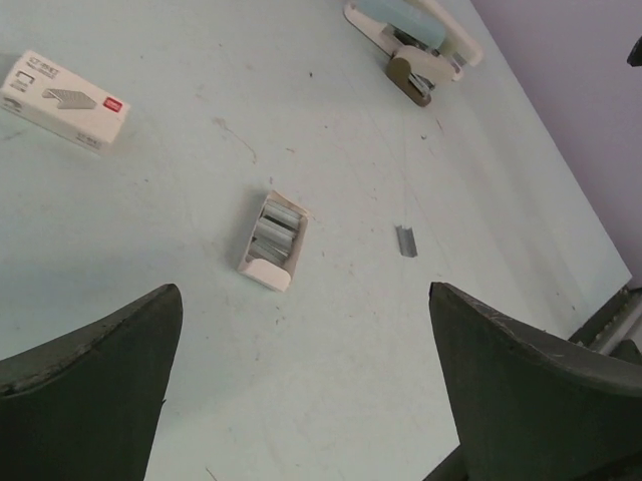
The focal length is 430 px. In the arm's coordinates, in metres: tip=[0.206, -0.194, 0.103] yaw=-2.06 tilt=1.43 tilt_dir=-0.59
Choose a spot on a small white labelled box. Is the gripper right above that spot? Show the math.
Small white labelled box: pixel (45, 94)
Spot straight below the gripper: (197, 357)
Offset right in the picture ≈ -0.102 m
Offset up in the picture ≈ 0.111 m
Picture right, in the arm's axes = (cos(yaw), sin(yaw)) = (cos(-2.06), sin(-2.06)) = (-0.470, -0.883)
Picture up, in the arm's axes = (-sin(yaw), cos(yaw)) = (0.883, -0.470)
Move = offset right × picture right + offset up × picture up = -0.102 × (-0.470, -0.883) + 0.111 × (0.883, -0.470) = (0.146, 0.038) m
New position = tip + move = (0.206, -0.194) + (0.146, 0.038) = (0.352, -0.156) m
Distance to move = √(0.146² + 0.038²) = 0.151 m
Lined up (within 0.02 m)? 0.151 ≥ 0.02, so no
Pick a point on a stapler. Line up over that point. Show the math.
Stapler: pixel (411, 29)
Spot straight below the gripper: (197, 357)
Offset right in the picture ≈ 0.172 m
Offset up in the picture ≈ 0.359 m
Picture right, in the arm's axes = (cos(yaw), sin(yaw)) = (cos(-2.06), sin(-2.06)) = (-0.470, -0.883)
Picture up, in the arm's axes = (-sin(yaw), cos(yaw)) = (0.883, -0.470)
Move = offset right × picture right + offset up × picture up = 0.172 × (-0.470, -0.883) + 0.359 × (0.883, -0.470) = (0.236, -0.321) m
New position = tip + move = (0.206, -0.194) + (0.236, -0.321) = (0.442, -0.515) m
Distance to move = √(0.236² + (-0.321)²) = 0.398 m
Already lined up (within 0.02 m)? 0.398 ≥ 0.02, so no
